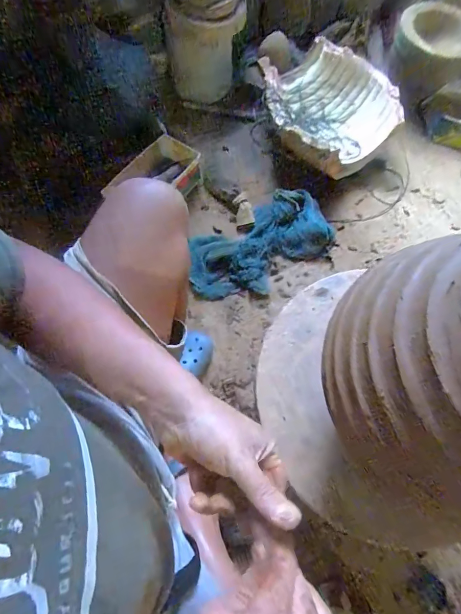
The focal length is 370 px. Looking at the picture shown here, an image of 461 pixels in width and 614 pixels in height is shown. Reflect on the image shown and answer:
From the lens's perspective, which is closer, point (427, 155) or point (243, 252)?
point (243, 252)

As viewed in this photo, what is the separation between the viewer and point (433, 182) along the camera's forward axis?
3.285 feet

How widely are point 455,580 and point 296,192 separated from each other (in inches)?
34.18

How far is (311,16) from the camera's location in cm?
112.0

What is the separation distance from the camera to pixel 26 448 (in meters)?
0.218

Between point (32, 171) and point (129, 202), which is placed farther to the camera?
point (129, 202)

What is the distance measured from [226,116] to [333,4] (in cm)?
49.4

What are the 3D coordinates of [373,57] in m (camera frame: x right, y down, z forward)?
(0.447, -0.776, 1.146)

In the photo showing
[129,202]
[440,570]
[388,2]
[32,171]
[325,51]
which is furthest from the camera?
[388,2]

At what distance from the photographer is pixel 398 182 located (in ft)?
3.279

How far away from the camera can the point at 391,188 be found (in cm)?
99.5

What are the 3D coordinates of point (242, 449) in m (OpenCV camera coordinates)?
(0.010, 0.115, 0.297)

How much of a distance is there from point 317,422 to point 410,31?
104.8cm

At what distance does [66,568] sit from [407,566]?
28.52 inches

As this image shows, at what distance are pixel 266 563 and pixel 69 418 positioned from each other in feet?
0.574

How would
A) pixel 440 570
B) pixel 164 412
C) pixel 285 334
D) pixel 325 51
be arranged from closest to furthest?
pixel 164 412
pixel 285 334
pixel 440 570
pixel 325 51

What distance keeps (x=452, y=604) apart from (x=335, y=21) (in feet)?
4.932

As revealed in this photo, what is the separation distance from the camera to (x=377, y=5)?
1.084m

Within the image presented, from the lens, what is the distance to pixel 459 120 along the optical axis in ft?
3.346

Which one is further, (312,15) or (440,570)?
(312,15)

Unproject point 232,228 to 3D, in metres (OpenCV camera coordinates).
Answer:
(0.005, -0.199, 0.928)

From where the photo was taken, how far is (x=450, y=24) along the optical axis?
0.927 m

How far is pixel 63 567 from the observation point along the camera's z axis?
0.745 ft
